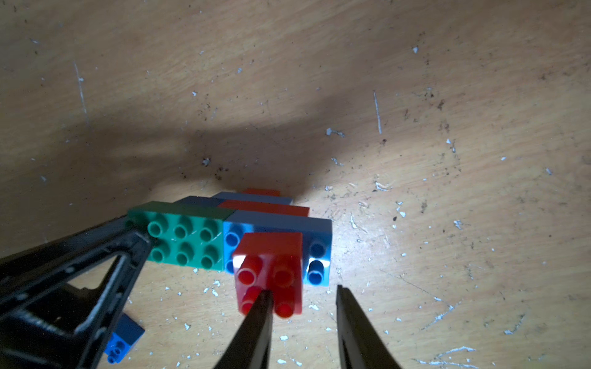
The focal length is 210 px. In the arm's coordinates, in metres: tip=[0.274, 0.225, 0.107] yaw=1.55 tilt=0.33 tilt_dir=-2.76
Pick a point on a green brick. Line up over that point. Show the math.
Green brick: at (187, 227)
Spot straight below the gripper: (300, 300)
Gap right in the picture ≈ -0.066 m
Gap up in the picture ≈ 0.023 m
Picture right, in the arm's axes = (cos(yaw), sin(yaw)) = (cos(1.55), sin(1.55)) = (0.021, 1.000)
Picture up, in the arm's axes = (-sin(yaw), cos(yaw)) = (-1.000, 0.021)
Move = gap right × picture right + gap up × picture up = -0.066 × (0.021, 1.000) + 0.023 × (-1.000, 0.021) = (-0.024, -0.066) m
Goal = tip + move = (0.274, 0.225) + (-0.024, -0.066) = (0.250, 0.159) m
Length of the move = √((-0.024)² + (-0.066)²) = 0.070 m
Lined up to begin with (within 0.02 m)? 0.070 ≥ 0.02, so no
